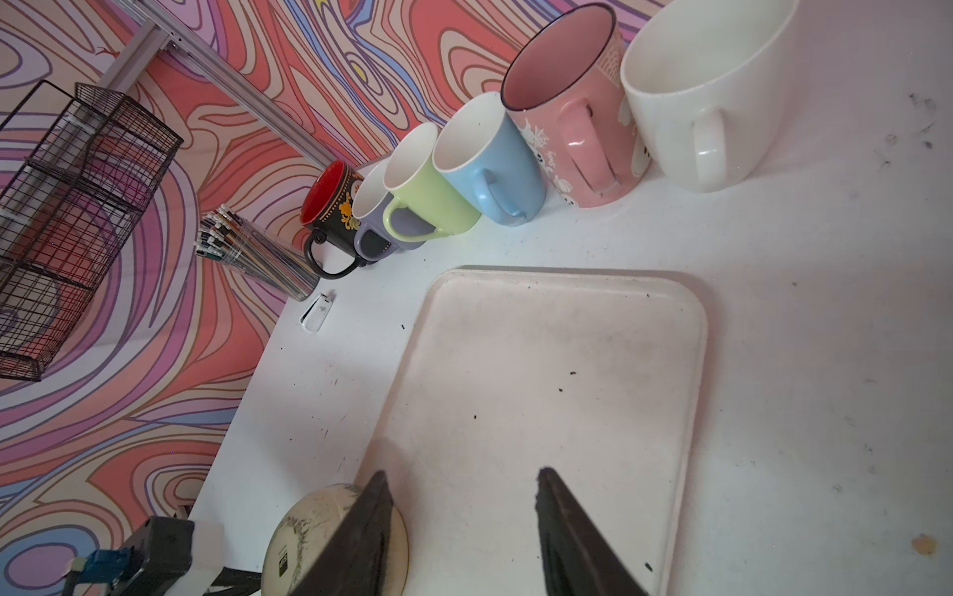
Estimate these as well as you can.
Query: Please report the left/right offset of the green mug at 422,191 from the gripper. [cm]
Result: left: 3.2
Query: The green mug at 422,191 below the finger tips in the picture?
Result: No
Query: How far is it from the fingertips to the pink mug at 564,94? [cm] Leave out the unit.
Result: 22.0
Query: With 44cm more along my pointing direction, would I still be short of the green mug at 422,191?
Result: No
